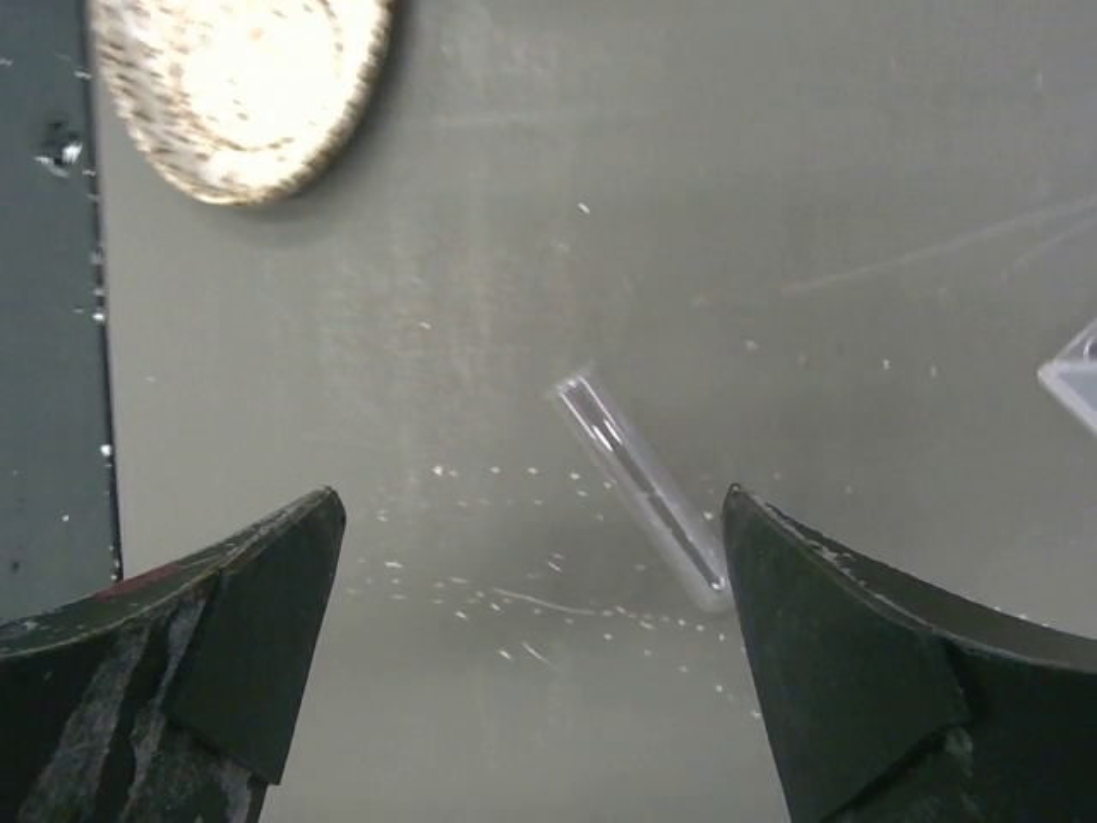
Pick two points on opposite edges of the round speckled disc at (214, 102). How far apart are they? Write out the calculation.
Real span ≈ 9.3 cm
Opposite edges: (115, 102), (364, 102)
Span in pixels = 364 - 115 = 249 px
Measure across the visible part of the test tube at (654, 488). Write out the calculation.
Real span ≈ 1.9 cm
Opposite edges: (628, 507), (670, 477)
Span in pixels = √((670 - 628)² + (507 - 477)²) = 52 px
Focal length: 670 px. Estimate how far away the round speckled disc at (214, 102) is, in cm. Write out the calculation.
Depth = focal length · real span / span in pixels = 670 · 9.3 / 249 = 25.0 cm
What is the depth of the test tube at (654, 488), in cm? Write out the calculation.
Depth = focal length · real span / span in pixels = 670 · 1.9 / 52 = 24.5 cm
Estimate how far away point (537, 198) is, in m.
0.25
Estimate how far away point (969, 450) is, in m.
0.24
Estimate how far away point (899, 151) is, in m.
0.23
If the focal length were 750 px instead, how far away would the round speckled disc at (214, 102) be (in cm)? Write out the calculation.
Depth = focal length · real span / span in pixels = 750 · 9.3 / 249 = 28.0 cm
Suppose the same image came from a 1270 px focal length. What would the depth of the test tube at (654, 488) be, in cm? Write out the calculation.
Depth = focal length · real span / span in pixels = 1270 · 1.9 / 52 = 46.4 cm
